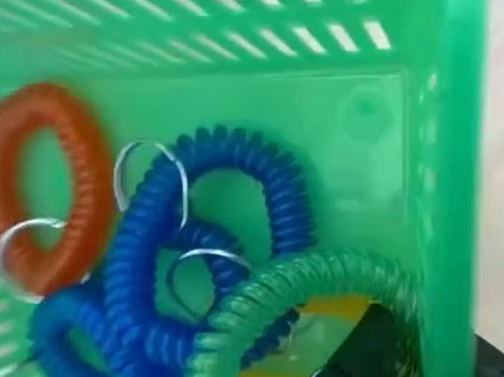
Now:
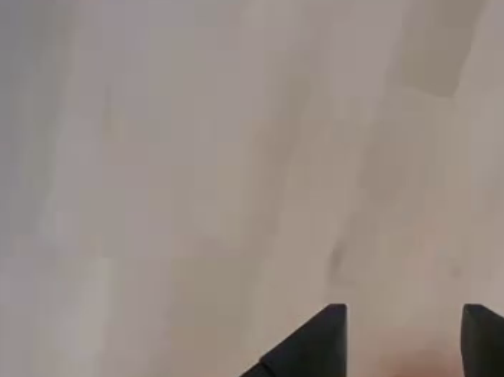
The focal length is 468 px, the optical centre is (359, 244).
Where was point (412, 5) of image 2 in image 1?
out of view
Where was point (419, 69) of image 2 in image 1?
out of view
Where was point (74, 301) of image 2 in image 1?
out of view
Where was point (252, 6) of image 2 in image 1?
out of view
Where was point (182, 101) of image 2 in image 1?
out of view
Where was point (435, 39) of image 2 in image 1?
out of view
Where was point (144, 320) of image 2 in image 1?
out of view
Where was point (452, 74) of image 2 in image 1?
out of view
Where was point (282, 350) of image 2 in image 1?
on the gripper
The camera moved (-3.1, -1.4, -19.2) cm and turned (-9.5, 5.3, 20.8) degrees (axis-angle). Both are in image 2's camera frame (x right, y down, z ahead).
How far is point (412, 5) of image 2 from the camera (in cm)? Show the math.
In image 1: out of view, so can't triangulate
Depth ≈ 29.1 cm
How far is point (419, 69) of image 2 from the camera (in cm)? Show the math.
In image 1: out of view, so can't triangulate
Depth ≈ 30.2 cm
